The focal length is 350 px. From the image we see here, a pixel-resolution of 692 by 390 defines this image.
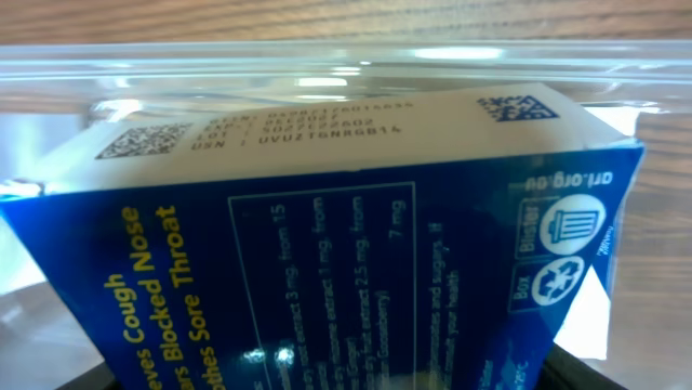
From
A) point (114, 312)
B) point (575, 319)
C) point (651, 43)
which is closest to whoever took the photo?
point (114, 312)

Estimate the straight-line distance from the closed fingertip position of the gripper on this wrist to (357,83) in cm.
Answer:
13.2

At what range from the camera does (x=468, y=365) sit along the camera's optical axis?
61 mm

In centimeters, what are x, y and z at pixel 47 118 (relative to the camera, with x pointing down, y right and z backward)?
(-4.7, -18.6, -21.8)

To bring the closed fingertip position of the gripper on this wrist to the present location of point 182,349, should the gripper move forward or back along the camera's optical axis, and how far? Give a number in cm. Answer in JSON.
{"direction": "back", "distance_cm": 3.7}

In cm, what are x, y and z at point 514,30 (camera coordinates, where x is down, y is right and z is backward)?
(-8.1, 8.5, -17.4)

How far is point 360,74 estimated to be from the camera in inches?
7.37

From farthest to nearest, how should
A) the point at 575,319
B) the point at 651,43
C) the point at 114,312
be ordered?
1. the point at 575,319
2. the point at 651,43
3. the point at 114,312

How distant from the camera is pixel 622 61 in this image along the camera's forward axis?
0.170m

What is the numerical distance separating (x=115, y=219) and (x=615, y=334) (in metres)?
0.256

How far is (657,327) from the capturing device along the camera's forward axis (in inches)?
7.76

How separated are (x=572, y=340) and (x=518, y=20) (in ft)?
0.594

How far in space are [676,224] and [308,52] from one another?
8.47 inches

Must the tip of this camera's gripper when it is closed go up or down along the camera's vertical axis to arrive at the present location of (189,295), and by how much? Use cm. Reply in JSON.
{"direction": "up", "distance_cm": 1.9}

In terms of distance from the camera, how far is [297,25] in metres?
0.187

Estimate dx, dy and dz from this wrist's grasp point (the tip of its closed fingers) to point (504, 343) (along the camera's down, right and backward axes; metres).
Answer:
(-0.010, 0.027, 0.036)

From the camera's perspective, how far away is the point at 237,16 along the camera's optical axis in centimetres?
19.0

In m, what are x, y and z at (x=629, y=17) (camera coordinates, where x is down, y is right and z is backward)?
(-0.084, 0.137, -0.166)

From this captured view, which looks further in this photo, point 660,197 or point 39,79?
point 39,79

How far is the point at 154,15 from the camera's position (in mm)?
196

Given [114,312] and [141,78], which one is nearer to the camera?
[114,312]

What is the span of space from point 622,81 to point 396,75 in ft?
0.364

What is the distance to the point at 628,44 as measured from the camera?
16.8cm

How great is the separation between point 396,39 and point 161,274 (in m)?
0.168

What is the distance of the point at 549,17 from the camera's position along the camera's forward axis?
17.0 cm
